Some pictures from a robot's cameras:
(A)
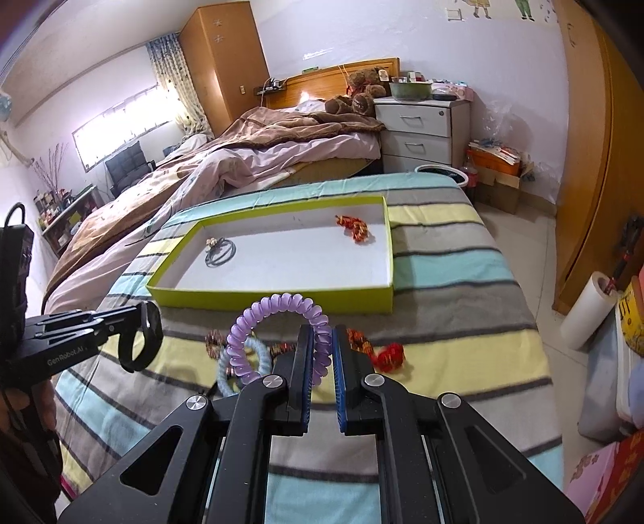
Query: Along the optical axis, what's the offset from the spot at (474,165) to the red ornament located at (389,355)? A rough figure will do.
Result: Estimated -87 cm.
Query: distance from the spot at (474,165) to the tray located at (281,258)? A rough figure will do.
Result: About 125 cm.
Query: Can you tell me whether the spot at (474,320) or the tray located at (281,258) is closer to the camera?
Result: Looks like the spot at (474,320).
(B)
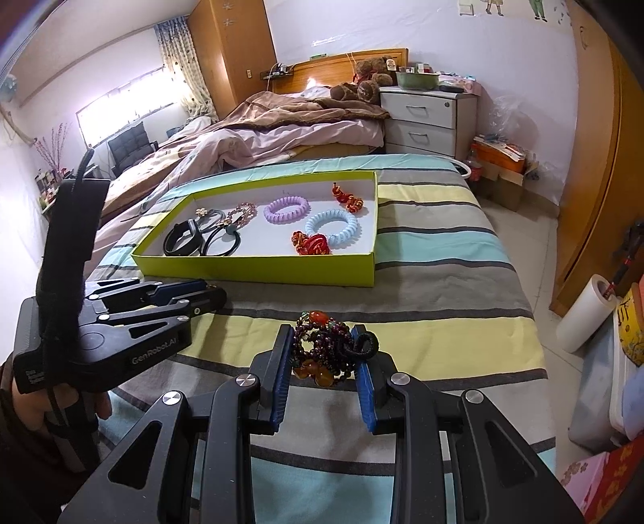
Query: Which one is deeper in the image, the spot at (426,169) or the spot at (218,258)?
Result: The spot at (426,169) is the farther one.
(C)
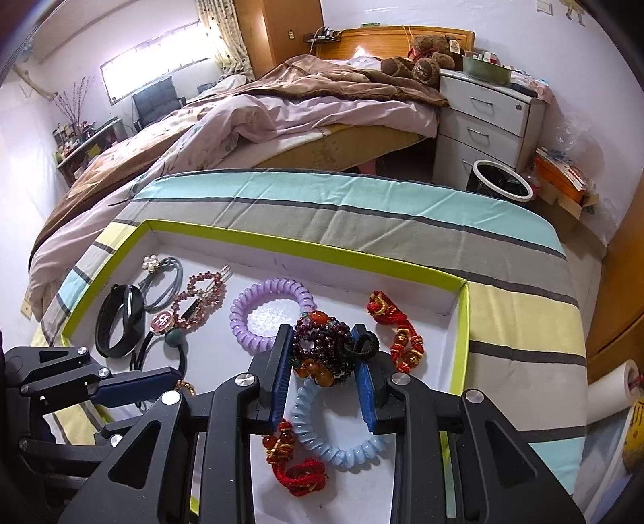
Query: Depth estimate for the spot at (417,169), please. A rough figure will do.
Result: Maybe 115 cm.
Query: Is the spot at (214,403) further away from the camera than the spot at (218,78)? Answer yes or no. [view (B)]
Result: No.
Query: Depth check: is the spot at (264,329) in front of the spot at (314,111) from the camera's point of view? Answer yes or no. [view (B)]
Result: Yes.
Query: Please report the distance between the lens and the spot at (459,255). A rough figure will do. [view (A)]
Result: It's 23 cm away.
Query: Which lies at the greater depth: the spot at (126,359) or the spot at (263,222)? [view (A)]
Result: That's the spot at (263,222).
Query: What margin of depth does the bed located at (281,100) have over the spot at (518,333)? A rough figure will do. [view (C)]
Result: Roughly 54 cm.
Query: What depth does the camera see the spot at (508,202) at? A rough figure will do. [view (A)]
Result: Depth: 102 cm.
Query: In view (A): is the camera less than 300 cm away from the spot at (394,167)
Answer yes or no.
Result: Yes.
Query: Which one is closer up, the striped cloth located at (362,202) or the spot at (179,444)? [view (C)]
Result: The nearer one is the spot at (179,444).
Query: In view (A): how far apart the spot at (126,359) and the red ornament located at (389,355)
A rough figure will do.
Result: Estimated: 21 cm.
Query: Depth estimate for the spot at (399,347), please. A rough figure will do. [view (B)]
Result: It's 15 cm away.
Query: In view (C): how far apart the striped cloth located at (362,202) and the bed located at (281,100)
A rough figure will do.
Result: I'd say 68 cm.
